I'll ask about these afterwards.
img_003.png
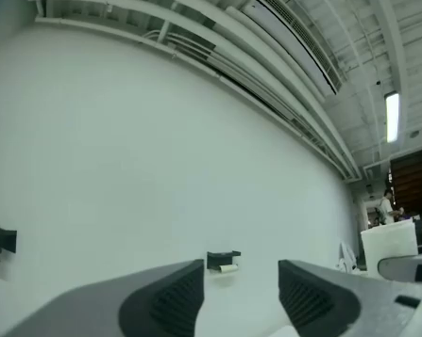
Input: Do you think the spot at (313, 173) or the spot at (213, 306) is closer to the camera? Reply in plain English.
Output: In the depth comparison of the spot at (313, 173) and the spot at (213, 306), the closer one is the spot at (213, 306).
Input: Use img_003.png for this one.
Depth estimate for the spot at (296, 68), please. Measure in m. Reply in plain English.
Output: The spot at (296, 68) sits 1.05 meters from the camera.
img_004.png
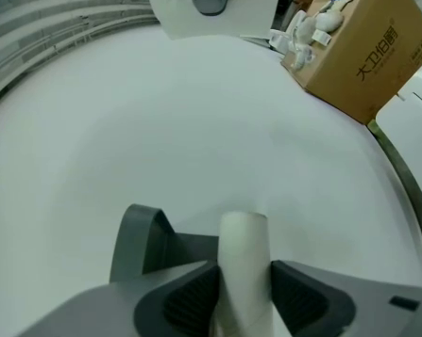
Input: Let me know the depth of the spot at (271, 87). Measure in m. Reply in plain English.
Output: Measured from the camera, the spot at (271, 87) is 0.52 meters away.
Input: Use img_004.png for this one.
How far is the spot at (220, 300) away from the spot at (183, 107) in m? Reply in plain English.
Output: Straight-line distance, the spot at (220, 300) to the spot at (183, 107): 0.36 meters.
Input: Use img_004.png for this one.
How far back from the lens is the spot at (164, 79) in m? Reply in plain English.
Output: Judging by eye, the spot at (164, 79) is 0.43 meters from the camera.
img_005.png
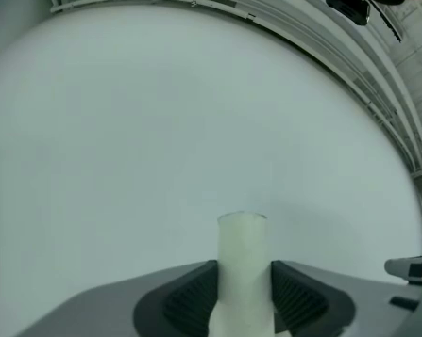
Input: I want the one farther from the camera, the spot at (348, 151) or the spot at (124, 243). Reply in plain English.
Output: Comparing how far the spot at (348, 151) and the spot at (124, 243) are from the camera, the farther is the spot at (348, 151).
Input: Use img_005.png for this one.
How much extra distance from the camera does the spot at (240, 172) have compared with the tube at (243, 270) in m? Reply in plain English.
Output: Behind the tube at (243, 270), at a greater camera distance, sits the spot at (240, 172), by 0.19 meters.
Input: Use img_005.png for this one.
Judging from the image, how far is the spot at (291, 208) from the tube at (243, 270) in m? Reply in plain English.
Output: The distance from the spot at (291, 208) to the tube at (243, 270) is 0.22 meters.
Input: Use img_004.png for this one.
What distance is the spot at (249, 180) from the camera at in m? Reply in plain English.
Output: The spot at (249, 180) appears at a camera distance of 0.23 meters.
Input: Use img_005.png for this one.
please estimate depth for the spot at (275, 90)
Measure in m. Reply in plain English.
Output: The depth at the spot at (275, 90) is 0.44 meters.
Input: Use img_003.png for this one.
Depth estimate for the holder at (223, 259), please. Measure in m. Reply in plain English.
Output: The distance between the lens and the holder at (223, 259) is 0.67 meters.
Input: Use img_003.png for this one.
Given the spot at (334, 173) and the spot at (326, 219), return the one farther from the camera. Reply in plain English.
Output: Checking the spot at (334, 173) against the spot at (326, 219), the farther from the camera turns out to be the spot at (334, 173).
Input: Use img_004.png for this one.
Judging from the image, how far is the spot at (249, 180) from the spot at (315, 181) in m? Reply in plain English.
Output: The distance of the spot at (249, 180) from the spot at (315, 181) is about 0.16 meters.
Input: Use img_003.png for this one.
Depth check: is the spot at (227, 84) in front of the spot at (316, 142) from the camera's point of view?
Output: yep
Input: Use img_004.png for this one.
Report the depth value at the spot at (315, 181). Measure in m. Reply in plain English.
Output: The distance between the lens and the spot at (315, 181) is 0.25 meters.
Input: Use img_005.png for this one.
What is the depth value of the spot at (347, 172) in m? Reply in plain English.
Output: Seen from the camera, the spot at (347, 172) lies at a depth of 0.36 meters.
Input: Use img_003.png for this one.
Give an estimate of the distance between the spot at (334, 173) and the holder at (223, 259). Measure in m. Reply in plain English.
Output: The distance of the spot at (334, 173) from the holder at (223, 259) is about 3.24 meters.
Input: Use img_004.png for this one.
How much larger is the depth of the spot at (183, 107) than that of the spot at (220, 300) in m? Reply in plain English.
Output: The depth offset of the spot at (183, 107) relative to the spot at (220, 300) is 0.26 meters.
